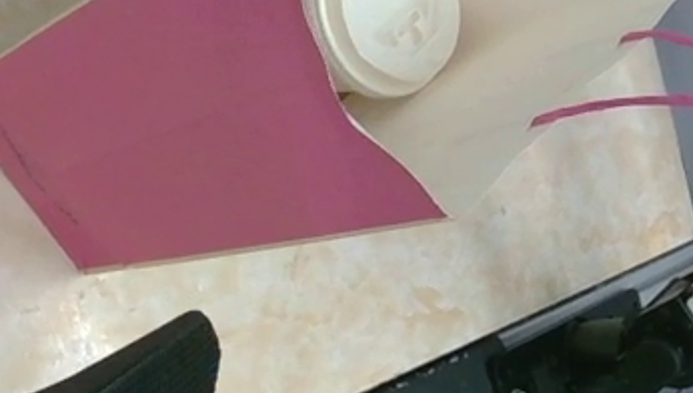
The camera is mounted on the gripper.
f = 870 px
Estimate the extra distance from the camera to point 431,121 compared with the open paper bag at 187,125. That's about 2.5 inches.
Would you say point 31,289 is behind point 249,45, depth-wise, from the camera's view? Return a boolean. True
Straight-line distance, the open paper bag at 187,125 to point 31,289? I get 7.3 inches.
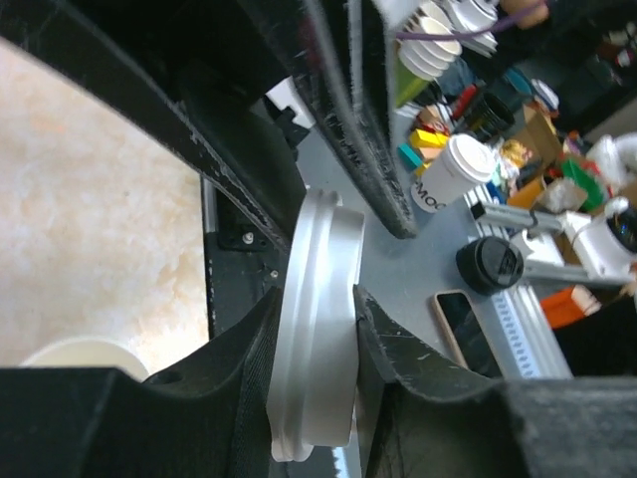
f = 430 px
Estimate the extra distance from the camera to the lid at 317,329 compared with point 108,416. That's about 3.0 inches.
Would you say point 312,370 is behind point 374,116, depth-wise, from the camera's view? Return a boolean. False
Straight-line distance, point 77,214 to the lid at 317,329? I get 16.2 inches.
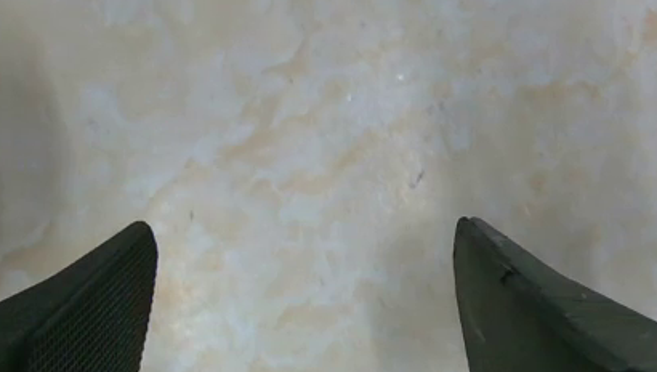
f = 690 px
Would you say point 47,74 is behind point 406,98, depth-wise, from the camera's view? Return a boolean. False
Straight-line distance, point 587,76 to point 218,148? I get 8.3 inches.
